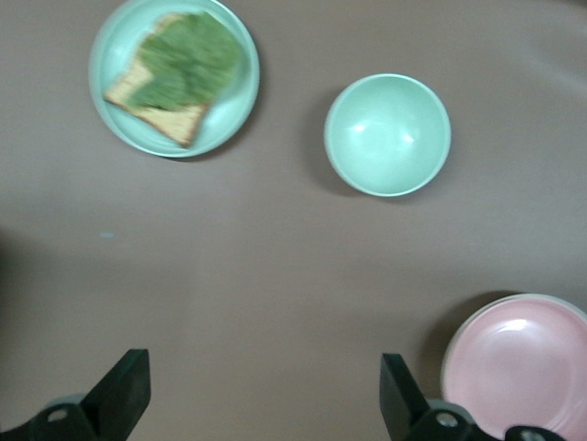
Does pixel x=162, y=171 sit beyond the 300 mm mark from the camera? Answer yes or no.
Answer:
yes
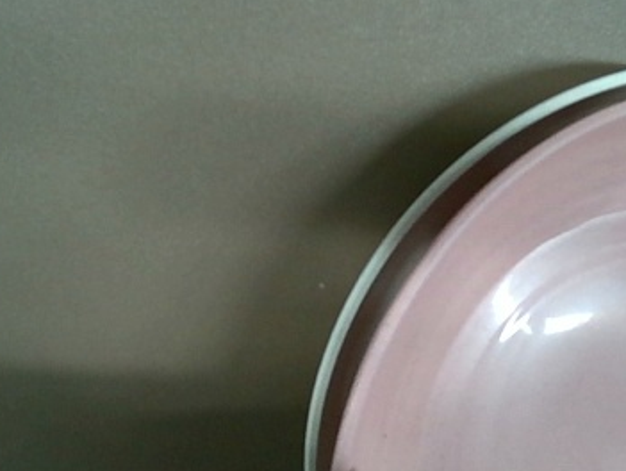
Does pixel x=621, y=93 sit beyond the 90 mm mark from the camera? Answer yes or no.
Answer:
yes
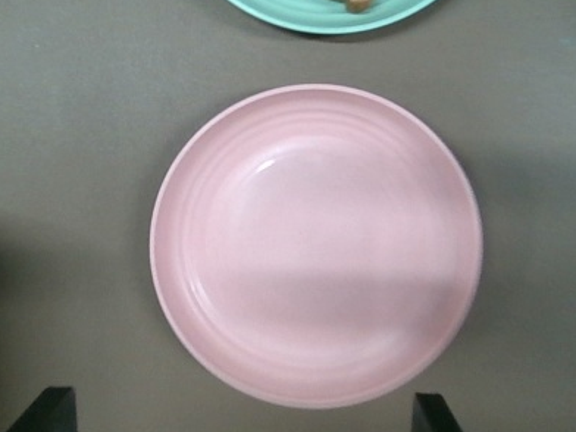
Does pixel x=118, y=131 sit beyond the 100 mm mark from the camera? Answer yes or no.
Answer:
yes
